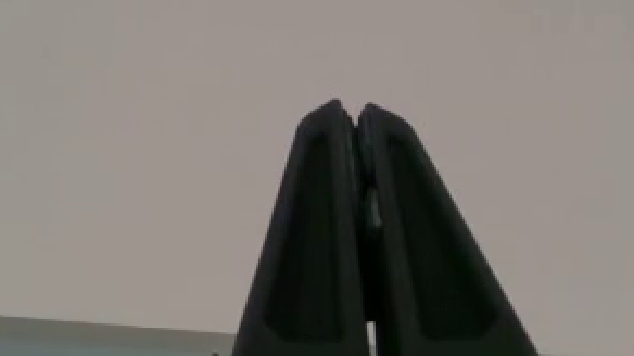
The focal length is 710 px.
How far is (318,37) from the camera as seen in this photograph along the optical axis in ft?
1.803

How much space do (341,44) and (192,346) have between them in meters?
0.280

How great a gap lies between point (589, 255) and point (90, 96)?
33.5 cm

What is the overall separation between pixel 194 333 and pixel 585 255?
21.8 cm

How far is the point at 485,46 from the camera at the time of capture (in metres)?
0.550

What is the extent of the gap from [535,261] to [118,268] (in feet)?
0.741

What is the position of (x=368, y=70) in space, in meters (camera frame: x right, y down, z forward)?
(0.037, -0.079, 0.520)

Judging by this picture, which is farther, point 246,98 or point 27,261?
point 246,98

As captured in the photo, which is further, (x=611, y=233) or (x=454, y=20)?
(x=454, y=20)

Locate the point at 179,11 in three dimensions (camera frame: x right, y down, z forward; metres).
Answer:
(-0.113, -0.135, 0.570)

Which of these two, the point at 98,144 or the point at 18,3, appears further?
the point at 18,3

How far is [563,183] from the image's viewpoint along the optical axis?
1.450 feet

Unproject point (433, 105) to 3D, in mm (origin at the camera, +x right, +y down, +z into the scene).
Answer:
(80, -50, 492)

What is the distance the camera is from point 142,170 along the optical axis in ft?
1.420

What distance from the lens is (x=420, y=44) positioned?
54.8 centimetres

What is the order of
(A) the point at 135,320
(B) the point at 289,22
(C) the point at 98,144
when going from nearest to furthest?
(A) the point at 135,320
(C) the point at 98,144
(B) the point at 289,22

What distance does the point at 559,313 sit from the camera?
1.209ft

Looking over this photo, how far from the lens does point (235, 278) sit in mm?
374

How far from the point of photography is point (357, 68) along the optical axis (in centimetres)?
51.9

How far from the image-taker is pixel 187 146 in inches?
17.69

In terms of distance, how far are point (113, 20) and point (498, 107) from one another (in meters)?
0.305

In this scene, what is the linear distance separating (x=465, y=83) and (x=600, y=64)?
0.379 ft

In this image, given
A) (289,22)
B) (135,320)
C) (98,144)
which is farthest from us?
(289,22)
